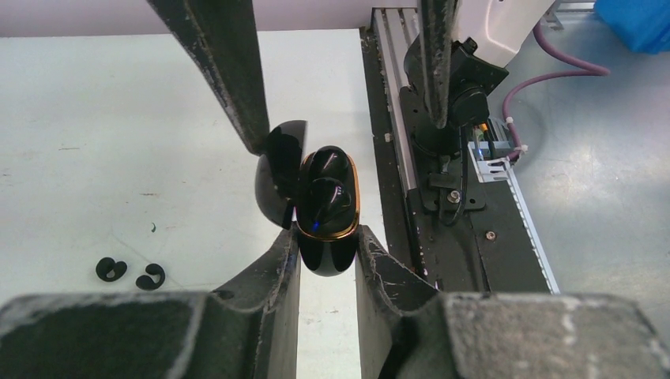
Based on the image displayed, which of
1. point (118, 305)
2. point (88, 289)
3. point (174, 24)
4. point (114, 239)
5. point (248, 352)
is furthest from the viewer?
point (114, 239)

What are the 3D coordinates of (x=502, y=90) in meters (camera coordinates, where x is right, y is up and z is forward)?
(0.237, 0.143, 0.484)

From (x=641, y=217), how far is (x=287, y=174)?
44.0 cm

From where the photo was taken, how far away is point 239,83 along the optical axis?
12.7 centimetres

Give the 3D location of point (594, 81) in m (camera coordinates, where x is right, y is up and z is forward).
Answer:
(0.378, 0.160, 0.495)

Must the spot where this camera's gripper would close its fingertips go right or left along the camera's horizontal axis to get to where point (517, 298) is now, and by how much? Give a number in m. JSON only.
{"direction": "right", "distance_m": 0.021}

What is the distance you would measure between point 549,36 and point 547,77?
0.369 ft

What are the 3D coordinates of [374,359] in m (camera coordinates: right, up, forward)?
(0.009, -0.039, 0.078)

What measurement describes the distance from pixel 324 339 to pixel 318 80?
353 mm

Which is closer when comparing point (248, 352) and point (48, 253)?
point (248, 352)

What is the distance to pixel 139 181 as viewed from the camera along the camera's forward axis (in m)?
0.400

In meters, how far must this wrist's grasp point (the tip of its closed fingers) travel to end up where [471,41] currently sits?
0.232

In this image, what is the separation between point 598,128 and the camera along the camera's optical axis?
0.445 meters

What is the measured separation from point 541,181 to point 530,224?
0.215 feet

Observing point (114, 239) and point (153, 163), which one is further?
point (153, 163)

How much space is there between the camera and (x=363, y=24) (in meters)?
0.613

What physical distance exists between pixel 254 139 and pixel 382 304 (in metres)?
0.091

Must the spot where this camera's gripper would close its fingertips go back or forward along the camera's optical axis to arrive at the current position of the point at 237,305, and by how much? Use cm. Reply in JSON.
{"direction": "back", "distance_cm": 8.3}

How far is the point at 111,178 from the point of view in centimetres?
40.3

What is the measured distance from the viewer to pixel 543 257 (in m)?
0.347

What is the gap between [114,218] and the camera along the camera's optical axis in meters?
0.374

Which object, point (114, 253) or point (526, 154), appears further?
point (526, 154)

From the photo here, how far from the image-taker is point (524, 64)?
1.689 ft

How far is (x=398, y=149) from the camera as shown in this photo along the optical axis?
429mm

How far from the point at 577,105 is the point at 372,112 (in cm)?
28.6

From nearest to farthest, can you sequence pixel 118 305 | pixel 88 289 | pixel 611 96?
pixel 118 305 → pixel 88 289 → pixel 611 96

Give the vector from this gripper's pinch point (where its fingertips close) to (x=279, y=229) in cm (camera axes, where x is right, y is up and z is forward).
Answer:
(-6.0, -2.5, 21.9)
